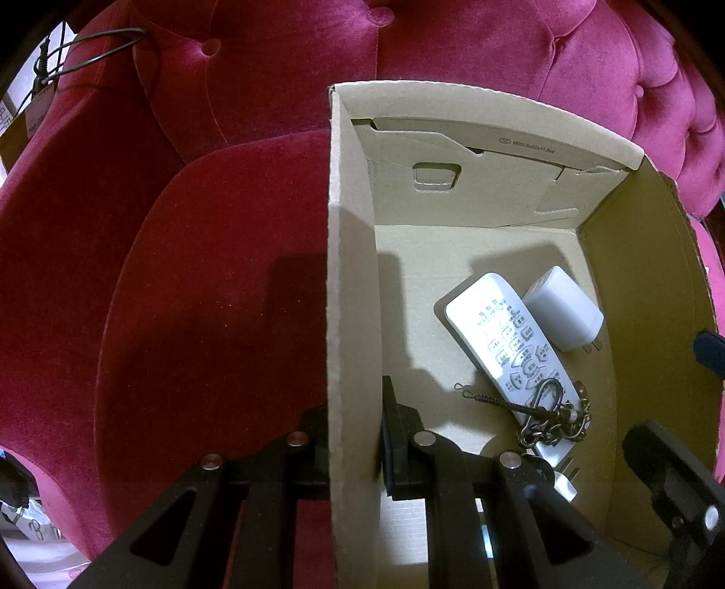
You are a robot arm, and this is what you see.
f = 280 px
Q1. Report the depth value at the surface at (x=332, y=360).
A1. 6.4 cm

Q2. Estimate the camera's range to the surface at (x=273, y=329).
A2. 18.6 cm

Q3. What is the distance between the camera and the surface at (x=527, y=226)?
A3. 19.5 cm

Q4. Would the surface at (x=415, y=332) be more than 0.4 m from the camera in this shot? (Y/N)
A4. N

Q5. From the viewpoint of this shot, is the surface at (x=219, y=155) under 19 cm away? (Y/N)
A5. N

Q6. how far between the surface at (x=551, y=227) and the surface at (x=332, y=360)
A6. 23.6 cm

